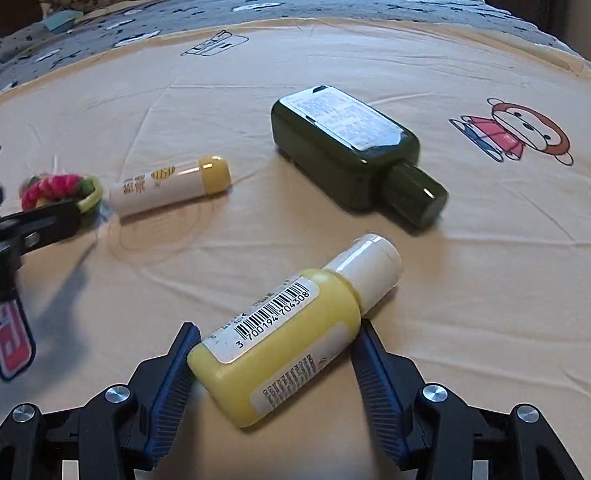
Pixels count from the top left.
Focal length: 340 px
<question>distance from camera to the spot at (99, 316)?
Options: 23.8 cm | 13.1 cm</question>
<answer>13.1 cm</answer>
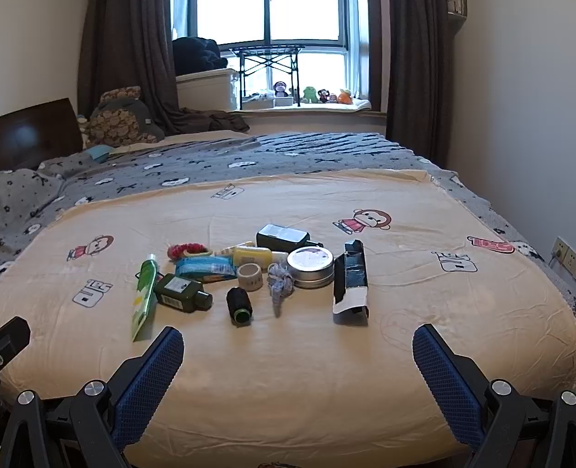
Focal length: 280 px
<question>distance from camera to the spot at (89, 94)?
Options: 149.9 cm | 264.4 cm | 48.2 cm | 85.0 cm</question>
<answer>149.9 cm</answer>
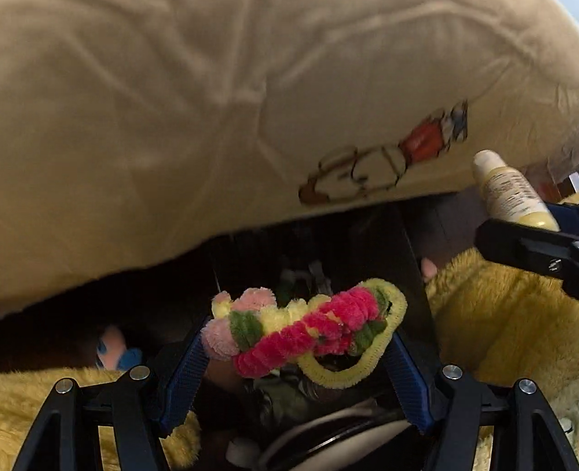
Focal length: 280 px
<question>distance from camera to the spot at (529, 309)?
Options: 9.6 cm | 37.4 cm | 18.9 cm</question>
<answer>18.9 cm</answer>
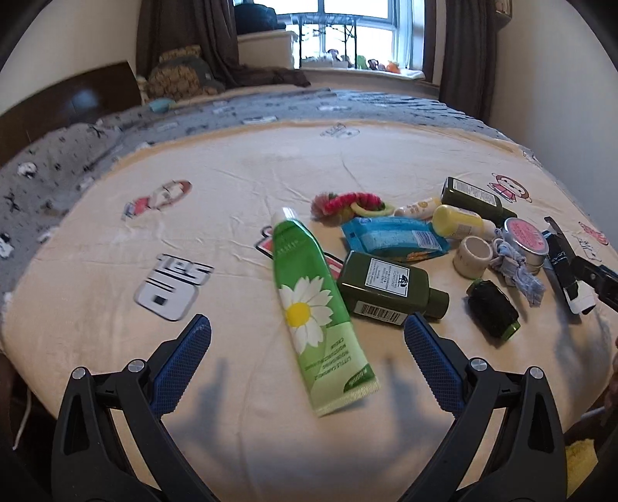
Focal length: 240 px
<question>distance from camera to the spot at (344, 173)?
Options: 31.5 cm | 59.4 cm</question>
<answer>31.5 cm</answer>
